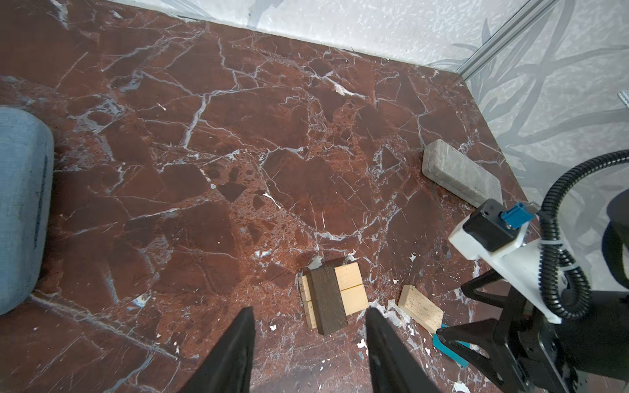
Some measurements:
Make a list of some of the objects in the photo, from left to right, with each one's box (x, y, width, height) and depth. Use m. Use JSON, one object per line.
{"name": "light wooden block", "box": [298, 262, 71, 67], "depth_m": 0.260}
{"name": "dark brown wooden block", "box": [306, 264, 42, 71], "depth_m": 0.226}
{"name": "light wooden block", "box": [398, 285, 46, 49], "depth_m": 0.287}
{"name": "gray stone block", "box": [422, 140, 81, 67], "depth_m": 0.383}

